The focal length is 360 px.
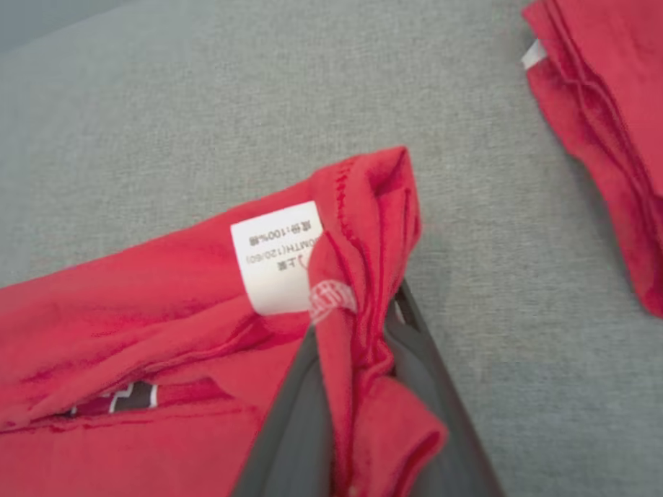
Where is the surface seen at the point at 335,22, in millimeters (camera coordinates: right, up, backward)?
(2, 128, -202)

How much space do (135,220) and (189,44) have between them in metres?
0.125

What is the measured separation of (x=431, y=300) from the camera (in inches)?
5.38

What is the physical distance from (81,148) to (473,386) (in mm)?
253

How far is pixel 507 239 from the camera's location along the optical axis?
0.135 metres

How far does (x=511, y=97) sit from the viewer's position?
0.154 meters

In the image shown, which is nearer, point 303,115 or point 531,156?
point 531,156

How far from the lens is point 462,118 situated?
0.157 meters

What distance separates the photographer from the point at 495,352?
125 mm

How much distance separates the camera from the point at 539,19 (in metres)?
0.142

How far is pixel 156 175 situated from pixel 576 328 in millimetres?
207

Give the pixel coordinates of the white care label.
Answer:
(275, 255)

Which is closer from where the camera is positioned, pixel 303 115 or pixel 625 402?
pixel 625 402

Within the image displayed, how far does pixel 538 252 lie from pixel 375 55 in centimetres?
12.7

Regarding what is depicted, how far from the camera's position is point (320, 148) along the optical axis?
17.3 cm

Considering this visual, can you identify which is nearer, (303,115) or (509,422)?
(509,422)

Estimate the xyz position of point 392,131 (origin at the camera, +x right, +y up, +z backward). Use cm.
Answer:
(2.9, 5.4, -16.5)

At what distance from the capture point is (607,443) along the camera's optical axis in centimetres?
10.8
